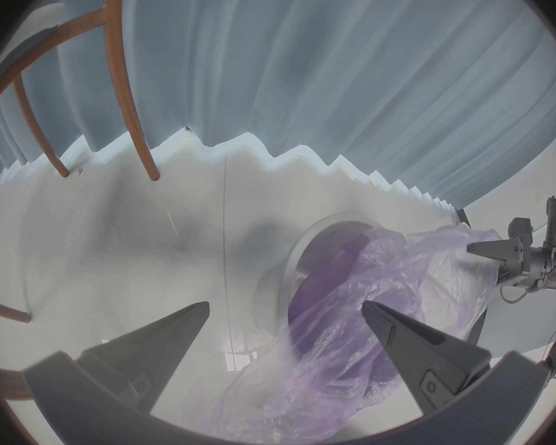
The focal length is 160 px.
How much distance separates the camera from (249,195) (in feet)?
1.444

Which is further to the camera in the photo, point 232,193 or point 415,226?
point 415,226

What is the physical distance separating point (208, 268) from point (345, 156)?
2.078ft

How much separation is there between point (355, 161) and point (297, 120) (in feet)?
1.180

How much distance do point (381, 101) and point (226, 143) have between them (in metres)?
0.471

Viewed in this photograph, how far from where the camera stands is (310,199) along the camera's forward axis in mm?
511

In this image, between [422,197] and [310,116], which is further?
[422,197]

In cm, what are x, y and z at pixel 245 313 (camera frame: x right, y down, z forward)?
(-7.0, 19.2, 31.7)

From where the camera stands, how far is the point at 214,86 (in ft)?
0.877

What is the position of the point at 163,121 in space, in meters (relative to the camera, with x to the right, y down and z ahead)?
(-0.299, -0.263, 0.334)

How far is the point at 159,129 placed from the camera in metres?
0.341

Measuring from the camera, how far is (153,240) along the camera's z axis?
312 millimetres

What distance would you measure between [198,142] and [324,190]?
0.442 metres

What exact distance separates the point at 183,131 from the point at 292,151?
382 millimetres

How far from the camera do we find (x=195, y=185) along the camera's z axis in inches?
15.62

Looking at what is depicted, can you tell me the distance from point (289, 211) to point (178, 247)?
0.296 meters

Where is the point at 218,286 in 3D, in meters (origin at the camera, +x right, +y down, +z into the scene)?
(-0.126, 0.134, 0.323)

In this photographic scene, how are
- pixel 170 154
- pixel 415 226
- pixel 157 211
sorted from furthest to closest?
1. pixel 415 226
2. pixel 170 154
3. pixel 157 211

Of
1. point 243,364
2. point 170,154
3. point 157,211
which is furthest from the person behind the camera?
point 170,154

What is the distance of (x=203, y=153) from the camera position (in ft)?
1.460

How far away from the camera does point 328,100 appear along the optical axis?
397 millimetres

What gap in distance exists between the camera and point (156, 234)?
319 millimetres

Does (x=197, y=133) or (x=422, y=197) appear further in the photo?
(x=422, y=197)
